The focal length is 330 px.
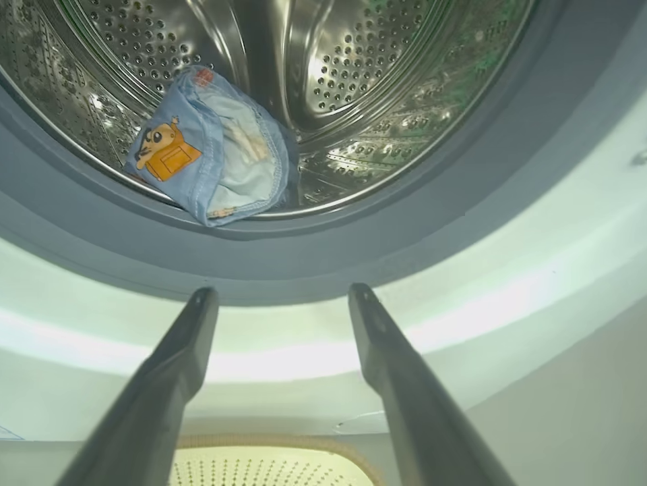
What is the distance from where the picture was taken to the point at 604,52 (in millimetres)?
132

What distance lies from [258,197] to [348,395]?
0.643 feet

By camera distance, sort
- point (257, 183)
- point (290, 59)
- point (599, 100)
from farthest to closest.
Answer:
point (290, 59)
point (257, 183)
point (599, 100)

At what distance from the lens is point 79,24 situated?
0.311m

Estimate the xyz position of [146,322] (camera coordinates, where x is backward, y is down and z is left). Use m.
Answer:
(-0.206, 0.052, 0.116)

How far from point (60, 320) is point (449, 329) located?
26.3 cm

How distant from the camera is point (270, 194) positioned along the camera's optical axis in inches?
10.60

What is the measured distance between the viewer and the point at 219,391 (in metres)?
0.262

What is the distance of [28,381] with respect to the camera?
213 mm

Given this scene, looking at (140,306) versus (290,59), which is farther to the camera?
(290,59)

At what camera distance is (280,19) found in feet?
1.265

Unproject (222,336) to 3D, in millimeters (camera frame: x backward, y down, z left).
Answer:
(-234, 68, 73)

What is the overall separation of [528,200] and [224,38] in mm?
384

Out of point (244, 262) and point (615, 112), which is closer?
point (615, 112)

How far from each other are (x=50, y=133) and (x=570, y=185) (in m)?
0.284

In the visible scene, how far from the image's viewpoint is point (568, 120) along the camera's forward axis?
0.479 ft

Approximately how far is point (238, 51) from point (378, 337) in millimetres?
430

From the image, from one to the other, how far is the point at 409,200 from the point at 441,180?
0.91 inches

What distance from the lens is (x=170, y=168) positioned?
23.6 cm

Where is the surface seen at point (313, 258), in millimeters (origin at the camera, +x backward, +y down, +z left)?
(-215, 10, 7)

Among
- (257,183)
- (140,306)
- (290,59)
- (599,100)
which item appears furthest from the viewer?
(290,59)

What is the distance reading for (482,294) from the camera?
0.236 m

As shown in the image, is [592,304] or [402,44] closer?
[592,304]
